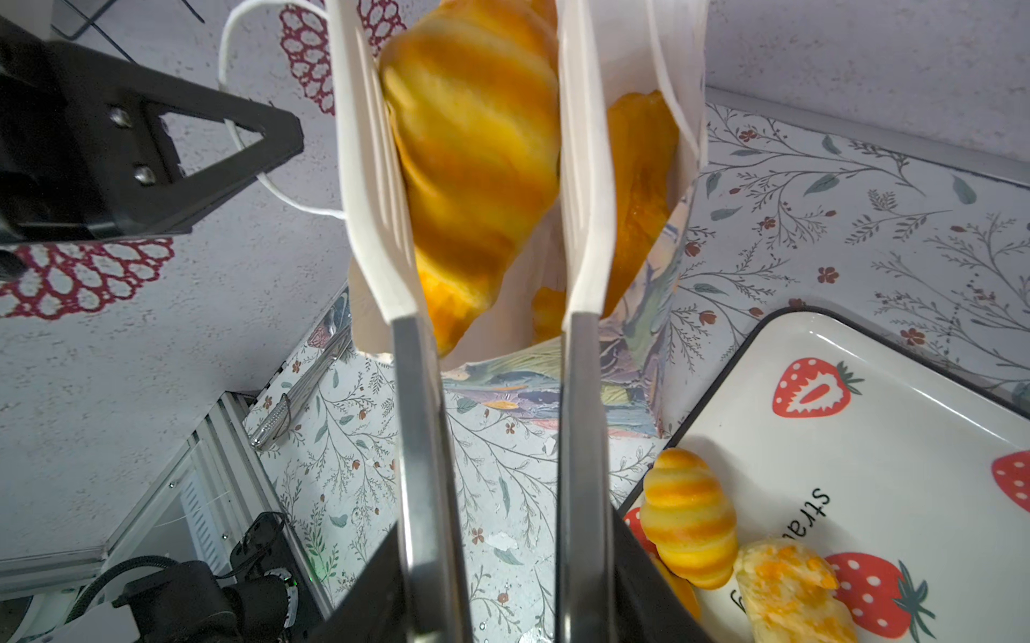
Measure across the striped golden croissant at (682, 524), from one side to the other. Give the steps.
Real span: about 6.4 cm
Edges: (653, 543), (726, 497)
Span in pixels = sqrt((726 - 653)^2 + (543 - 497)^2) = 86 px
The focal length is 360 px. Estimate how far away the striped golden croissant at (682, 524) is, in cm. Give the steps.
Depth = focal length * real span / span in pixels = 360 * 6.4 / 86 = 26.8 cm
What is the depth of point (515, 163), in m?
0.122
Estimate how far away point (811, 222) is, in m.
0.356
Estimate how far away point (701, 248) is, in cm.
38.5
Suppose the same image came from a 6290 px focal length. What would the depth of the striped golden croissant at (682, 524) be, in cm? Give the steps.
Depth = focal length * real span / span in pixels = 6290 * 6.4 / 86 = 468.1 cm
